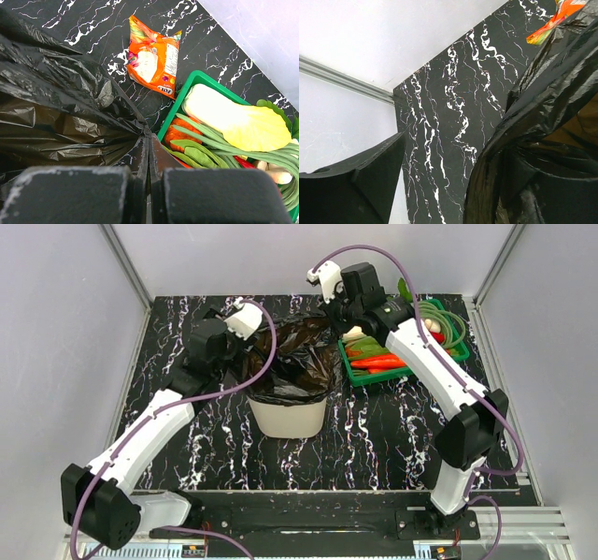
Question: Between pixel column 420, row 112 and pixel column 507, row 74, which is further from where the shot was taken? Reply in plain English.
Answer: Farther: pixel column 420, row 112

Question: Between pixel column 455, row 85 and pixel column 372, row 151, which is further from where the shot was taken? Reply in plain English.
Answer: Farther: pixel column 455, row 85

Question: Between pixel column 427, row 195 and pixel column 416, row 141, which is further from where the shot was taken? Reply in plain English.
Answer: Farther: pixel column 416, row 141

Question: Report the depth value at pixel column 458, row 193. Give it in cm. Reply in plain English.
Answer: 42.0 cm.

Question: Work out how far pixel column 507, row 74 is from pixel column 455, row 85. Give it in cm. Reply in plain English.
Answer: They're about 14.9 cm apart.

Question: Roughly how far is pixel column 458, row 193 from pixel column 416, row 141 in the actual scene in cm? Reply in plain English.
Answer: Best guess: 20.0 cm.

